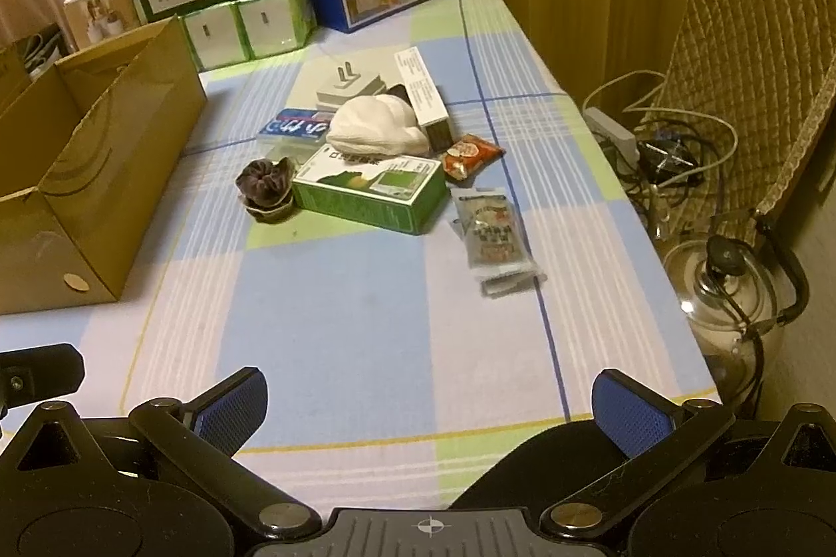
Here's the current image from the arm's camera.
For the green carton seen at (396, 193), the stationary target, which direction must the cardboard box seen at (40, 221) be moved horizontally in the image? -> right
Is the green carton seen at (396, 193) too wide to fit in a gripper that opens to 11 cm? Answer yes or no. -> no
